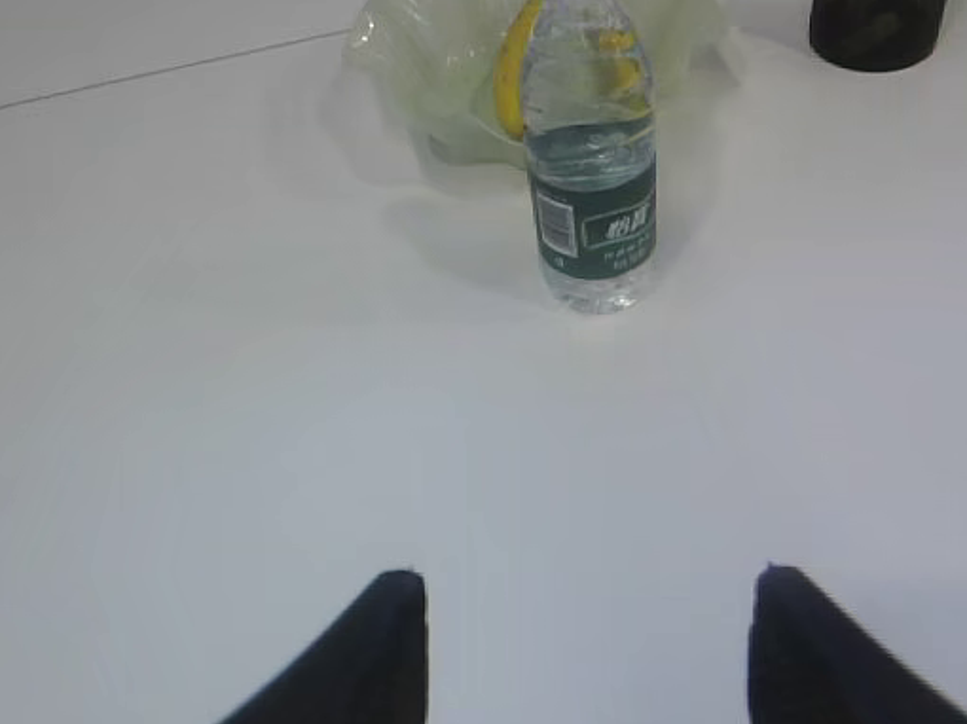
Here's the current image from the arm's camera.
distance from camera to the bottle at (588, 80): 14.9 inches
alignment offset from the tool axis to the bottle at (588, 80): right 0.1 inches, then up 2.1 inches
